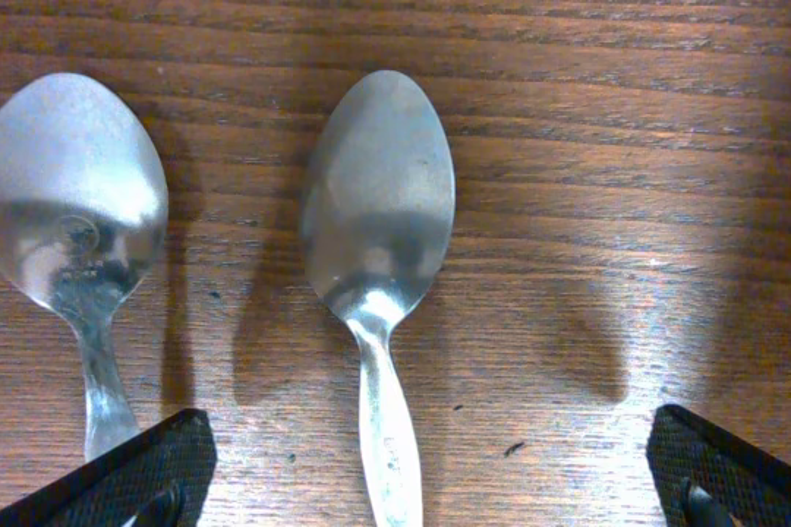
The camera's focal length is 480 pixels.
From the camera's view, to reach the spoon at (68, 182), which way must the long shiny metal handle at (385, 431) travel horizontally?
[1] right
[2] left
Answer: 2
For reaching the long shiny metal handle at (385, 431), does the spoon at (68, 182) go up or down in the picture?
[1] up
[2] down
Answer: 2
